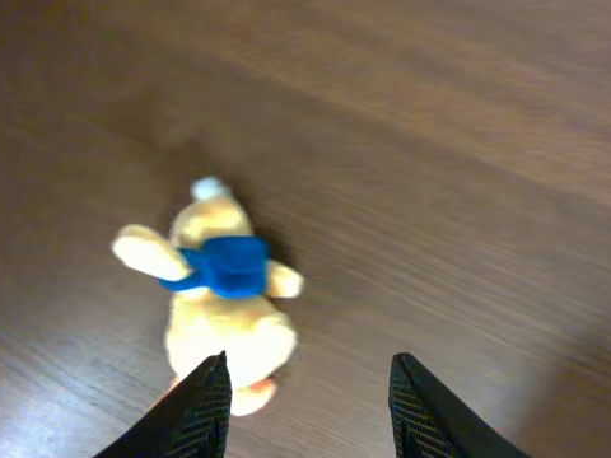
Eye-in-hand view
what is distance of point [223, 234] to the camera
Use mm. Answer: I'd say 241 millimetres.
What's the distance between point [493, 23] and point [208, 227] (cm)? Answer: The distance is about 21.9 centimetres.
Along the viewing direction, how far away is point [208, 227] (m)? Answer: It's 0.239 metres away.
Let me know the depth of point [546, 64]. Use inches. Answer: Somewhere near 10.0 inches.
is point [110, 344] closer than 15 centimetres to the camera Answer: No.
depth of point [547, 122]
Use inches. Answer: It's about 10.1 inches away.
